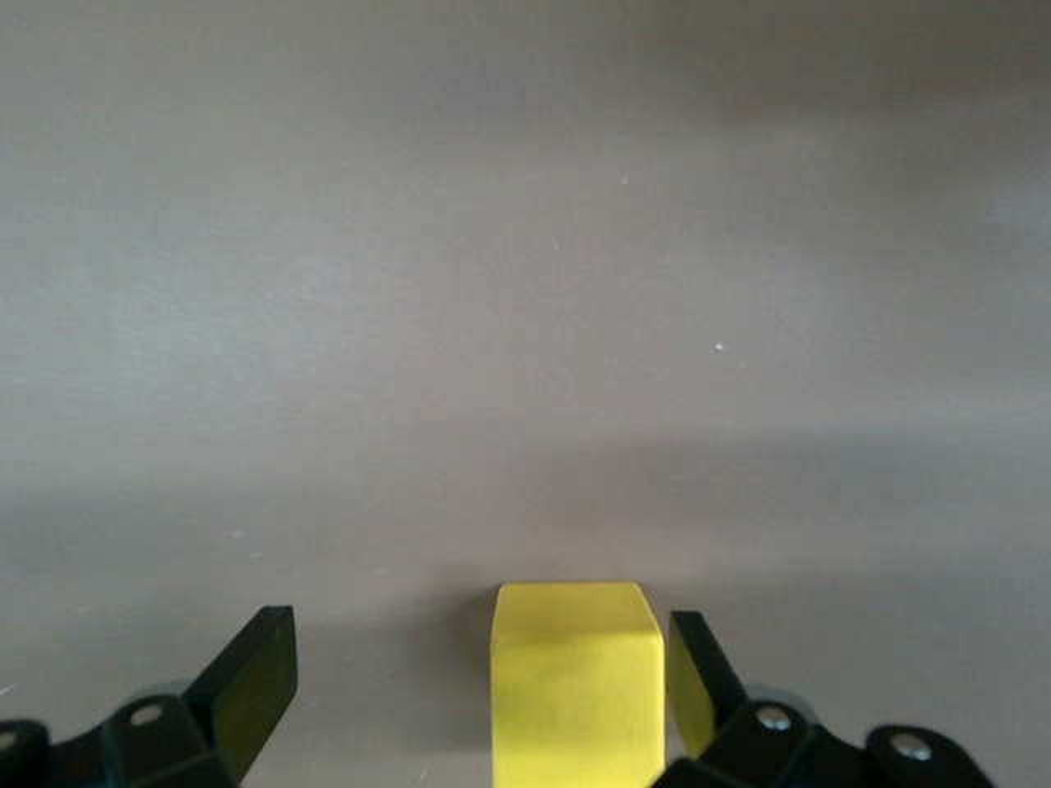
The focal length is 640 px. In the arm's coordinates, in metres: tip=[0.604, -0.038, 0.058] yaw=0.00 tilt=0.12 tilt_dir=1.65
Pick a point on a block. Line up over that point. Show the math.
Block: at (578, 647)
Going straight down, the gripper lands at: (499, 564)
Gap right in the picture ≈ 0.024 m
Gap up in the picture ≈ -0.012 m
Picture right, in the arm's axes = (cos(yaw), sin(yaw)) = (cos(0.00), sin(0.00)) = (1.000, 0.000)
Picture up, in the arm's axes = (-sin(yaw), cos(yaw)) = (0.000, 1.000)
Move = gap right × picture right + gap up × picture up = 0.024 × (1.000, 0.000) + (-0.012) × (0.000, 1.000) = (0.024, -0.012) m
Target = tip + move = (0.604, -0.038) + (0.024, -0.012) = (0.628, -0.050) m
Distance to move = √(0.024² + (-0.012)²) = 0.027 m
Already lined up (within 0.02 m)? 0.027 ≥ 0.02, so no
